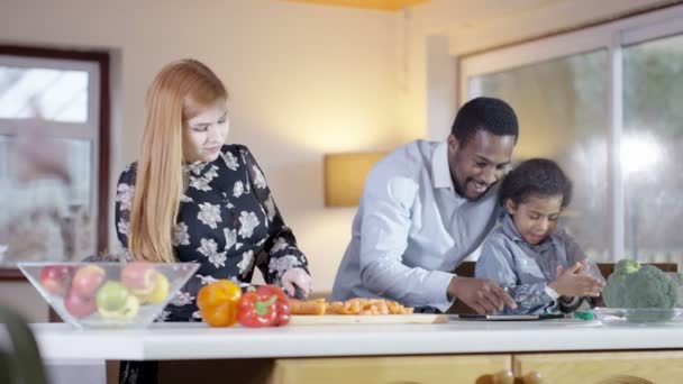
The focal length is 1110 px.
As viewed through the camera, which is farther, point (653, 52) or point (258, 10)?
point (258, 10)

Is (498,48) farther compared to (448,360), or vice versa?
(498,48)

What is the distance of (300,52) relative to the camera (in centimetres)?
643

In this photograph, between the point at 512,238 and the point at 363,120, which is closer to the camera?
the point at 512,238

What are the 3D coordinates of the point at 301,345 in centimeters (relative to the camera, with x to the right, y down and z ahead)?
(-6, 24, 171)

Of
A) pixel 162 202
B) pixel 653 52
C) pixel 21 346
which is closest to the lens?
pixel 21 346

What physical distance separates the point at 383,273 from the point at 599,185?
3166 mm

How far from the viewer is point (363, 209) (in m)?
2.71

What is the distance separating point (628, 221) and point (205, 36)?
2.50m

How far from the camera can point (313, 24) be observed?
646 cm

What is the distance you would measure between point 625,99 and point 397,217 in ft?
10.1

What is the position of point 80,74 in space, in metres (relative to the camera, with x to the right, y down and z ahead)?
(-1.43, -0.64, 6.06)

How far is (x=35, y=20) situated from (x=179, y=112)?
3.75m

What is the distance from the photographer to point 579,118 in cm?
562

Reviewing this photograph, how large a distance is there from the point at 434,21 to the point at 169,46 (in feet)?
4.87

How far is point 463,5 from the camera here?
5.99m

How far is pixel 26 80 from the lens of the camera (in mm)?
5930

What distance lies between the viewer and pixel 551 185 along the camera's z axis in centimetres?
244

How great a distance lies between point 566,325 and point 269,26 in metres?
4.54

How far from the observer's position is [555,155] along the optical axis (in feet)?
18.9

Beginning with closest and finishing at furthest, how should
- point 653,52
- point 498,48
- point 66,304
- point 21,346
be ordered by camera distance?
1. point 21,346
2. point 66,304
3. point 653,52
4. point 498,48

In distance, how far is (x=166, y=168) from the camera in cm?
231

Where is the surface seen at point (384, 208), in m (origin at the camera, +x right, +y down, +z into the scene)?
(0.10, 0.04, 2.62)
